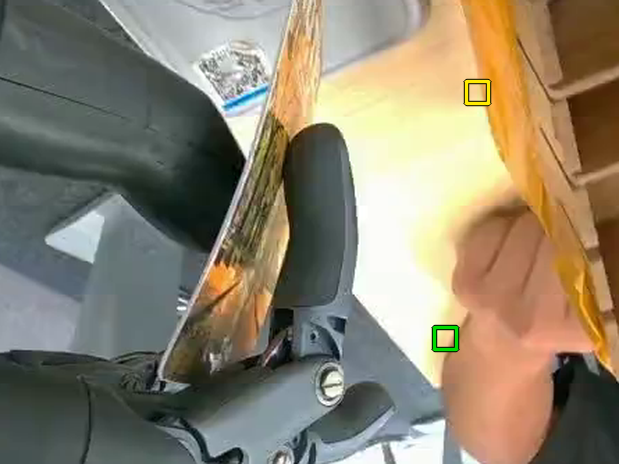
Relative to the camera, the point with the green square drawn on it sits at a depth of 516 mm.
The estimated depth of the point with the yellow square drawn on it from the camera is 276 mm.
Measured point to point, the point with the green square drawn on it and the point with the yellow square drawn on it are 287 mm apart.
